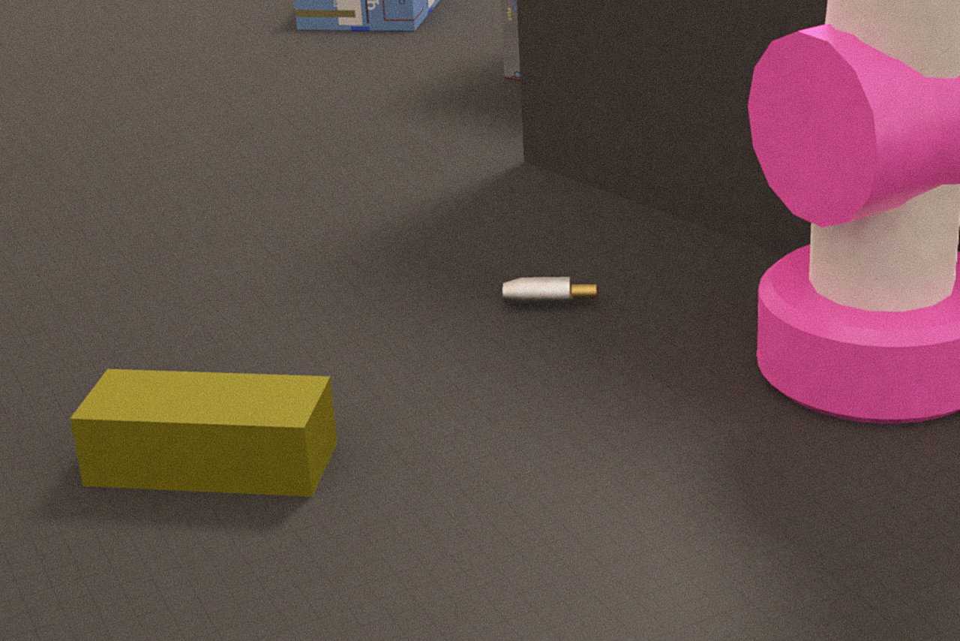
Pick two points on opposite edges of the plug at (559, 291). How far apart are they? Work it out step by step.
True size ≈ 3.6 cm
Edges: (503, 291), (598, 291)
Size in pixels = 598 - 503 = 95 px
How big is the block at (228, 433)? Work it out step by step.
True size ≈ 8.6 cm
Edges: (72, 428), (336, 437)
Size in pixels = sqrt((336 - 72)^2 + (437 - 428)^2) = 264 px
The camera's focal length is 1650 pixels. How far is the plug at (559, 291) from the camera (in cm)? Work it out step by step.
Distance from the camera = focal length * true size / size in pixels = 1650 * 3.6 / 95 = 62.5 cm
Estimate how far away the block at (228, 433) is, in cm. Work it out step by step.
Distance from the camera = focal length * true size / size in pixels = 1650 * 8.6 / 264 = 53.8 cm
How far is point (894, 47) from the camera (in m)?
0.503
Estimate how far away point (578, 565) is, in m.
0.487
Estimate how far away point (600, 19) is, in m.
0.708
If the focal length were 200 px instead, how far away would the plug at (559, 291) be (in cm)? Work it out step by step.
Distance from the camera = focal length * true size / size in pixels = 200 * 3.6 / 95 = 7.6 cm
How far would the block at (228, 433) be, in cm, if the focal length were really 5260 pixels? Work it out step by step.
Distance from the camera = focal length * true size / size in pixels = 5260 * 8.6 / 264 = 171.3 cm
